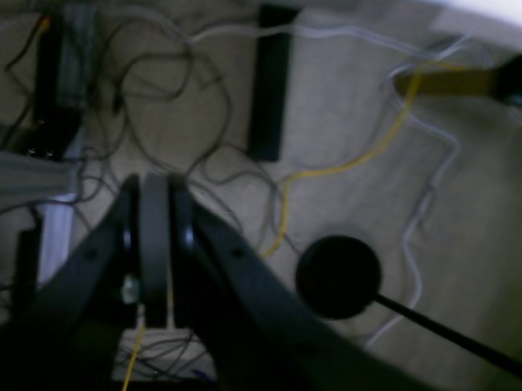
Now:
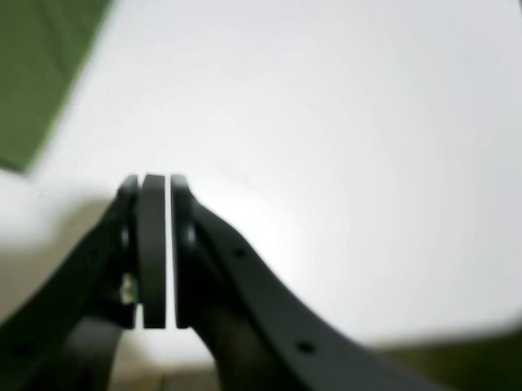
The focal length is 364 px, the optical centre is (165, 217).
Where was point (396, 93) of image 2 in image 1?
out of view
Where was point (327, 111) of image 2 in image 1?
out of view
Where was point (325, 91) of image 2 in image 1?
out of view
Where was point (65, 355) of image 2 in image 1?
on the gripper
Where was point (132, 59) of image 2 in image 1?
out of view
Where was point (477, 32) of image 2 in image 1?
out of view
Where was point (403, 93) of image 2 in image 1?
out of view
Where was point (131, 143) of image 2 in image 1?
out of view
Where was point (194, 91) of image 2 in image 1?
out of view
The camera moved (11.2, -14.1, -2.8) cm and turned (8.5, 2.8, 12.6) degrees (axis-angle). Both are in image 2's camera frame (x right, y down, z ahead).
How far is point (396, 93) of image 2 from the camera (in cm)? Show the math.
Same point in image 1: out of view, so can't triangulate
Depth by eye ≈ 19.5 cm
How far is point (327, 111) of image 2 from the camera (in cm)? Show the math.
Same point in image 1: out of view, so can't triangulate
Depth by eye ≈ 18.9 cm
